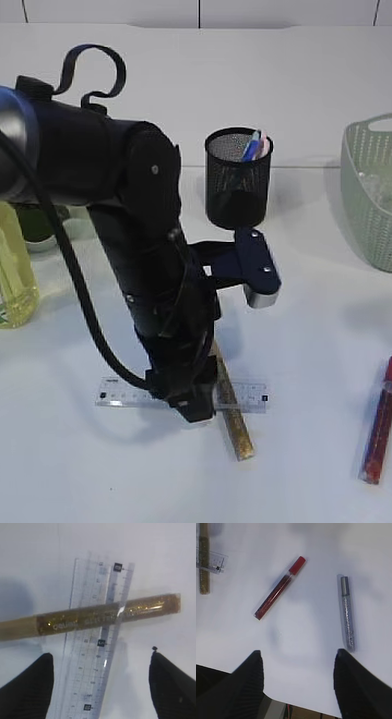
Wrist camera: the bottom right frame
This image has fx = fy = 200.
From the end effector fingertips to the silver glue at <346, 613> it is 23.4 cm.
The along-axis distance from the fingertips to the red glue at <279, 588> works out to 22.8 cm.
